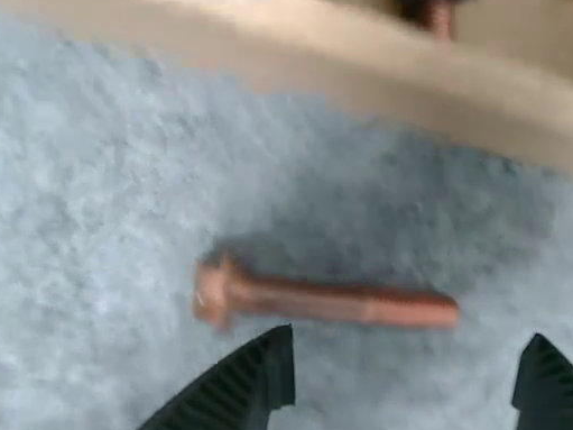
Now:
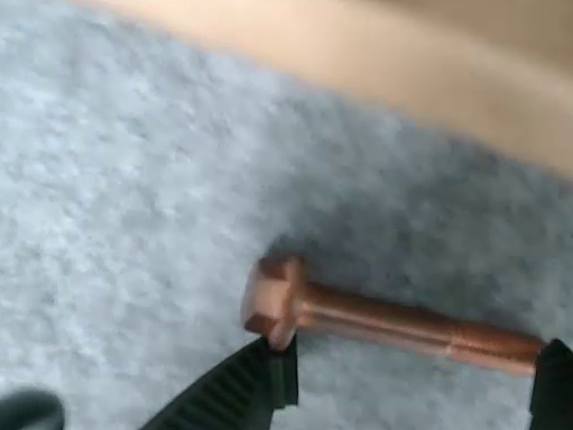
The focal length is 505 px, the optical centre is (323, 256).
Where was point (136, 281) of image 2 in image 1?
[51, 283]
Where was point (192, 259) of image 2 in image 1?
[101, 258]
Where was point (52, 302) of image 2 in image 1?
out of view
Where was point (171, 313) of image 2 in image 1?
[85, 311]
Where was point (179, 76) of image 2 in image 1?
[82, 104]
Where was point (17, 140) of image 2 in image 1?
out of view
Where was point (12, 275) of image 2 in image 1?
out of view
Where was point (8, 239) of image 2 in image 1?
out of view
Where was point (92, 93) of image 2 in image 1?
[9, 122]
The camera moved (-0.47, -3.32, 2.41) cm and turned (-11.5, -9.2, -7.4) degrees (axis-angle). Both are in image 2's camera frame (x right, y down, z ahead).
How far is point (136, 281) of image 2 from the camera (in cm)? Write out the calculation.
Match in image 1: (51, 283)
Lens distortion: small
With the camera's turn undone = (51, 283) rotated by (11.5, 9.2, 7.4) degrees = (150, 154)
Shift in y = 154 - 281 = -127 px
Pixels from centre = 154 - 256 = -102 px
Depth = (focal length * move down - pixels from centre * move ahead) / shift = (505 * (-3.32) - (-102) * 2.41) / (-127) = (-1676.6 - (-245.82)) / (-127) = -1430.78 / (-127) = 11.3 cm
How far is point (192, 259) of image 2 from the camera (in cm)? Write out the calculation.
Match in image 1: (101, 258)
Lens distortion: small
With the camera's turn undone = (101, 258) rotated by (11.5, 9.2, 7.4) degrees = (196, 135)
Shift in y = 135 - 259 = -124 px
Pixels from centre = 135 - 256 = -121 px
Depth = (focal length * move down - pixels from centre * move ahead) / shift = (505 * (-3.32) - (-121) * 2.41) / (-124) = (-1676.6 - (-291.61)) / (-124) = -1384.99 / (-124) = 11.2 cm
